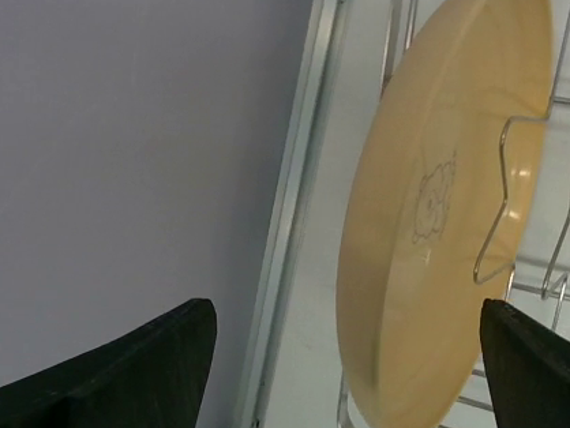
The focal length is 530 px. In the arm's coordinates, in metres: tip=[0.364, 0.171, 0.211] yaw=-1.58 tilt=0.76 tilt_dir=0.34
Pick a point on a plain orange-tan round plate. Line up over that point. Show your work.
Plain orange-tan round plate: pixel (431, 203)
Where the gripper would land: (346, 309)
Offset right in the image ≈ 0.008 m
Offset up in the image ≈ 0.022 m
Image right, in the arm's axes = (cos(yaw), sin(yaw)) = (cos(-1.58), sin(-1.58)) = (-0.009, -1.000)
Image up, in the arm's axes = (-sin(yaw), cos(yaw)) = (1.000, -0.009)
Move = offset right × image right + offset up × image up = 0.008 × (-0.009, -1.000) + 0.022 × (1.000, -0.009) = (0.022, -0.008) m
New position = tip + move = (0.364, 0.171) + (0.022, -0.008) = (0.386, 0.163) m
Length of the move = √(0.022² + (-0.008)²) = 0.023 m
Already lined up (within 0.02 m)? 0.023 ≥ 0.02, so no
